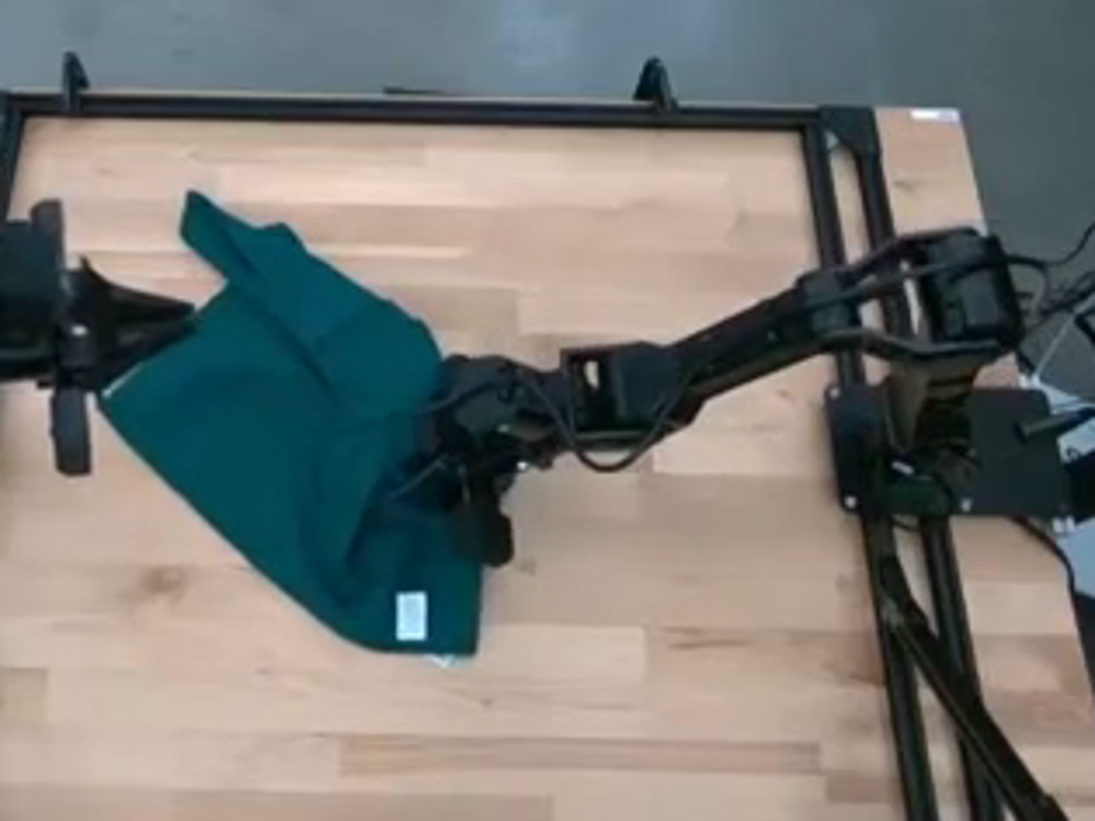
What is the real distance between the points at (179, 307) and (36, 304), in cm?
11.0
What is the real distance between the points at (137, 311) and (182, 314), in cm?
2.9
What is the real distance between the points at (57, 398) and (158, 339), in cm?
8.6
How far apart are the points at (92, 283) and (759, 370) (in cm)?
45.7
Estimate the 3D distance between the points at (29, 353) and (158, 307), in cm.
9.0
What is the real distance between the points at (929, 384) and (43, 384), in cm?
62.5
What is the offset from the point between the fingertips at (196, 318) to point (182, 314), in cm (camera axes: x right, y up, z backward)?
-1.0, 0.2, -0.2
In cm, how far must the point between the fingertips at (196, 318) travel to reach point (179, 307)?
1.4
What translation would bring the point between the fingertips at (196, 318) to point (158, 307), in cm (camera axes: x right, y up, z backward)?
-2.3, 0.7, 0.9
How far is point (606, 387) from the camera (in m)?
0.863
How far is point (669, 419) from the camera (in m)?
0.836
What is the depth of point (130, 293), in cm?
71.6
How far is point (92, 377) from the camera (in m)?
0.685
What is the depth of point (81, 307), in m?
0.716
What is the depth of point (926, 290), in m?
0.708
